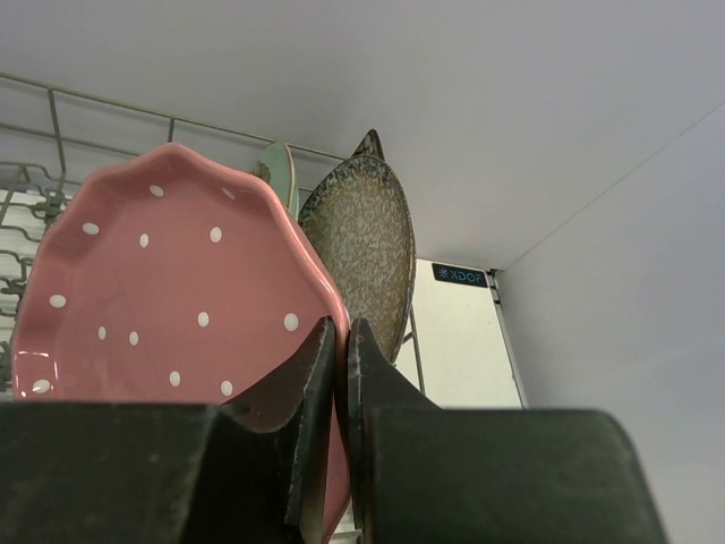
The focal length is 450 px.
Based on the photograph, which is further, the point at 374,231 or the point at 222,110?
the point at 222,110

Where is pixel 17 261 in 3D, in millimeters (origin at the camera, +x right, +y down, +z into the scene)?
(-353, -18, 448)

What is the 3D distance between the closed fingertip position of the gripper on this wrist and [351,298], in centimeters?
23.5

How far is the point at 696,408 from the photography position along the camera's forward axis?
0.50m

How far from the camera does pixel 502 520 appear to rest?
0.100 feet

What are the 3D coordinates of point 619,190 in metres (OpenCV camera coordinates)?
(0.363, -0.124, 0.623)

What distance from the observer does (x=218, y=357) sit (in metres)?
0.17

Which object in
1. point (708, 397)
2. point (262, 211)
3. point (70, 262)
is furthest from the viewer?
point (708, 397)

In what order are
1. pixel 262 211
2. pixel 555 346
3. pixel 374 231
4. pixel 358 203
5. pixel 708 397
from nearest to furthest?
pixel 262 211
pixel 374 231
pixel 358 203
pixel 708 397
pixel 555 346

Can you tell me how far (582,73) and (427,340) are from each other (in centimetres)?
39.2

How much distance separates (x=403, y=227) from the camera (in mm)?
334

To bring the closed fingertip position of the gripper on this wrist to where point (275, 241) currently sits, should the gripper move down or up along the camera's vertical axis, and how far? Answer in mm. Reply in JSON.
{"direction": "up", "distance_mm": 30}

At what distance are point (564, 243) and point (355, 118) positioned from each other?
0.41 metres

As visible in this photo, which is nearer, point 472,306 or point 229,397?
point 229,397

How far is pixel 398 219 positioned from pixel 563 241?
0.46m

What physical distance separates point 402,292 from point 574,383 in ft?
1.51

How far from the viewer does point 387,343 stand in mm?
305

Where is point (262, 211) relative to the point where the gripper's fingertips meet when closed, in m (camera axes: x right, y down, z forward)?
(-0.031, -0.042, 0.015)

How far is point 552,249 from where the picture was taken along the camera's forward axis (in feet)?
2.36

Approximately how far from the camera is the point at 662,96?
50.0 cm

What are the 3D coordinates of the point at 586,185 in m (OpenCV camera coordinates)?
(0.317, -0.133, 0.626)

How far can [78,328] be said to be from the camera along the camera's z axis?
218mm

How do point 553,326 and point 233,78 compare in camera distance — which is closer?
point 233,78

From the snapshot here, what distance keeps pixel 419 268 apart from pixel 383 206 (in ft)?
1.21

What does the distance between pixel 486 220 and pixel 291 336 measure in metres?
0.57

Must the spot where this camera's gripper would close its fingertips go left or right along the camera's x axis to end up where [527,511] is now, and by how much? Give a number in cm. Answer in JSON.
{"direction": "right", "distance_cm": 1.8}

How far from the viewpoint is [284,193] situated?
411mm
